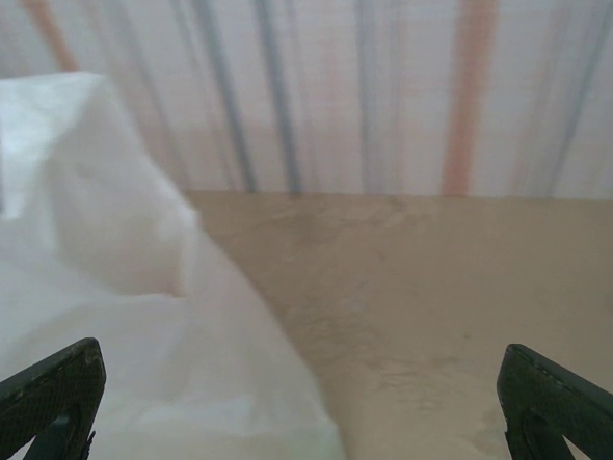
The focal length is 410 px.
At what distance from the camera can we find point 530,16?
47.7 centimetres

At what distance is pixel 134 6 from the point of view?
0.565 m

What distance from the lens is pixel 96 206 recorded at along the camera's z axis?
1.099 feet

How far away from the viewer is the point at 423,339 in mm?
493

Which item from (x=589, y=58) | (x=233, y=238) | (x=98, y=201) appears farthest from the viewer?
(x=233, y=238)

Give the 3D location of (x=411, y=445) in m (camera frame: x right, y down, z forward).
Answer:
(0.105, 0.215, 0.410)

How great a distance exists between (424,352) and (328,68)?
394mm

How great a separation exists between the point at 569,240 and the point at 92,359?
63.5 centimetres

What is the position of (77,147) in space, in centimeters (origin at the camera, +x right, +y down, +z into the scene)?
(-17.9, -6.4, 31.3)

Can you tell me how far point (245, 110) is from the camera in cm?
64.3

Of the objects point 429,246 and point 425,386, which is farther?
point 429,246

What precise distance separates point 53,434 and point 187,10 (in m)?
0.599

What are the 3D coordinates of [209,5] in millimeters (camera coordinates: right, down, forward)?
(-131, -303, 543)

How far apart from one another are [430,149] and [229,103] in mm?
320

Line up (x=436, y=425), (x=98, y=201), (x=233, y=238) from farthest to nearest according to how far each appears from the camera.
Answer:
(x=233, y=238)
(x=436, y=425)
(x=98, y=201)

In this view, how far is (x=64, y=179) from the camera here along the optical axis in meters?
0.315

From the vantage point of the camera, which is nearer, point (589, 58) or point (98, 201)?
point (98, 201)

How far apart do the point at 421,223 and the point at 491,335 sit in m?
0.203

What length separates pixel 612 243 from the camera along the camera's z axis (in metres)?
0.556

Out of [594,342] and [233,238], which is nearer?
[594,342]

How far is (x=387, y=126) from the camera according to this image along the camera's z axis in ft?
2.001

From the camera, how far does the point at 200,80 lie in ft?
2.040

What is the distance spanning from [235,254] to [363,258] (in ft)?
0.646
